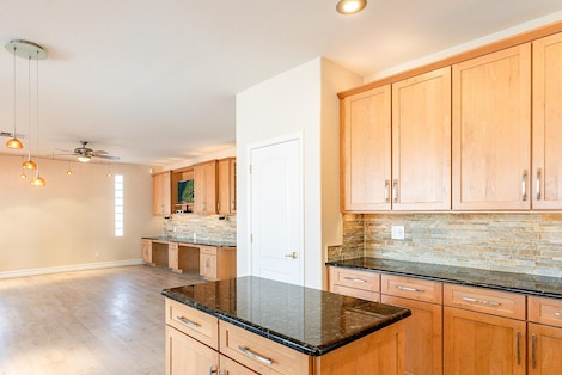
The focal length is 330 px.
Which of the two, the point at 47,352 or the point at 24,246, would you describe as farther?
the point at 24,246

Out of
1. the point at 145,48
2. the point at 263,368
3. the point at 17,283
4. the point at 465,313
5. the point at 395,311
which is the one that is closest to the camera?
the point at 263,368

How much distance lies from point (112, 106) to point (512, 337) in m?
4.57

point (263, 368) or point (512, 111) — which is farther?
point (512, 111)

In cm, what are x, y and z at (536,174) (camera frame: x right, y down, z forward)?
(164, -7, 231)

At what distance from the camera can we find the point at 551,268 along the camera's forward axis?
8.13 feet

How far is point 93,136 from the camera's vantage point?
5.71 m

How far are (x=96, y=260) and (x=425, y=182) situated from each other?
8.05m

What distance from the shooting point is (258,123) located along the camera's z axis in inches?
143

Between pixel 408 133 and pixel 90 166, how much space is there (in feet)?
25.6

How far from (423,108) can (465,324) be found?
164cm

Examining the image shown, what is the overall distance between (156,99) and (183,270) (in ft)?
15.4

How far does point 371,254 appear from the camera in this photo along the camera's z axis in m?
3.44

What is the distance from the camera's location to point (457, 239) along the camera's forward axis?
291cm

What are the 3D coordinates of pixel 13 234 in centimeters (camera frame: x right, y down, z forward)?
(-584, 103, 685)

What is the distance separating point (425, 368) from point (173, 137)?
16.8ft

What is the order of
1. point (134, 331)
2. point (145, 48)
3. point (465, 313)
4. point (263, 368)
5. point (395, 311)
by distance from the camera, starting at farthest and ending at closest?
point (134, 331) → point (145, 48) → point (465, 313) → point (395, 311) → point (263, 368)

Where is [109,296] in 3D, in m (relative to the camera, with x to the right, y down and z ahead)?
(-2.91, 1.85, 5.34)

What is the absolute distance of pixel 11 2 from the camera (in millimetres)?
2105

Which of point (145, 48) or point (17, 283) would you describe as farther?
point (17, 283)

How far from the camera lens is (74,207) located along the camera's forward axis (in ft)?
25.5

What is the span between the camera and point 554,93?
2.27 metres
